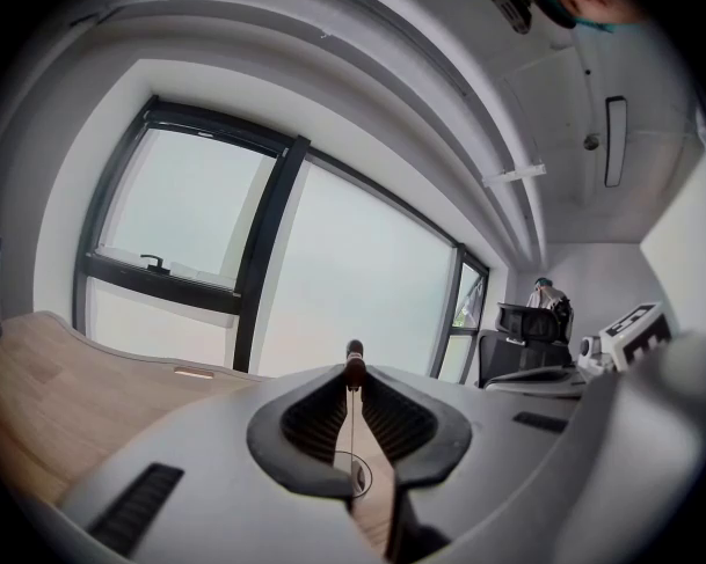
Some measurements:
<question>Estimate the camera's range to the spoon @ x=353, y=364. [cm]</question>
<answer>Around 9.8 centimeters.</answer>
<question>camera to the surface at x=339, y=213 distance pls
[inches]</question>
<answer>It's roughly 39.7 inches from the lens.</answer>
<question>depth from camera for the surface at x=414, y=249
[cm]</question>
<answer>Roughly 135.1 centimeters.</answer>
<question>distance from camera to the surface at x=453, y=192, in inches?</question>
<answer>It's about 40.9 inches away.</answer>
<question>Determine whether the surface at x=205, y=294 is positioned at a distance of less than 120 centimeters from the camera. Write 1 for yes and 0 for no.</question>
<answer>1</answer>
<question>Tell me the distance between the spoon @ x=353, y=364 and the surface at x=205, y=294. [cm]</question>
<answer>Roughly 83.6 centimeters.</answer>
